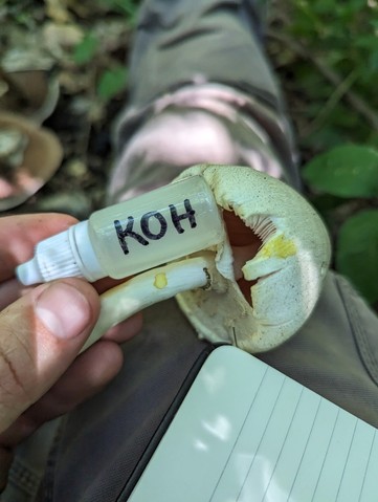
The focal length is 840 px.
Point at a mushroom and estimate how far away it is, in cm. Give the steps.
Location: (215, 271)
Edge pixels: (85, 347), (321, 221)
Size in the image = sqrt((321 - 85)^2 + (347 - 221)^2) = 268 px
True size ≈ 7.2 cm
Distance from the camera = focal length * true size / size in the image = 840 * 7.2 / 268 = 22.6 cm
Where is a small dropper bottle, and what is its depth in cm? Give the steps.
Location: (131, 235)
Edge pixels: (16, 273), (217, 208)
Size in the image = sqrt((217 - 16)^2 + (273 - 208)^2) = 211 px
True size ≈ 5.8 cm
Distance from the camera = focal length * true size / size in the image = 840 * 5.8 / 211 = 23.1 cm
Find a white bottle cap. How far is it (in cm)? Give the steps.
Location: (62, 258)
Edge pixels: (16, 275), (92, 247)
Size in the image = sqrt((92 - 16)^2 + (275 - 247)^2) = 81 px
True size ≈ 2.2 cm
Distance from the camera = focal length * true size / size in the image = 840 * 2.2 / 81 = 22.8 cm
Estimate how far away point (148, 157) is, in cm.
30.8
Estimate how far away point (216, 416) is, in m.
0.232
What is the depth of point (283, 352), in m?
0.256
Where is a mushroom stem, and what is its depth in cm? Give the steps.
Location: (151, 290)
Edge pixels: (82, 348), (214, 257)
Size in the image = sqrt((214 - 82)^2 + (348 - 257)^2) = 160 px
True size ≈ 4.6 cm
Distance from the camera = focal length * true size / size in the image = 840 * 4.6 / 160 = 24.1 cm
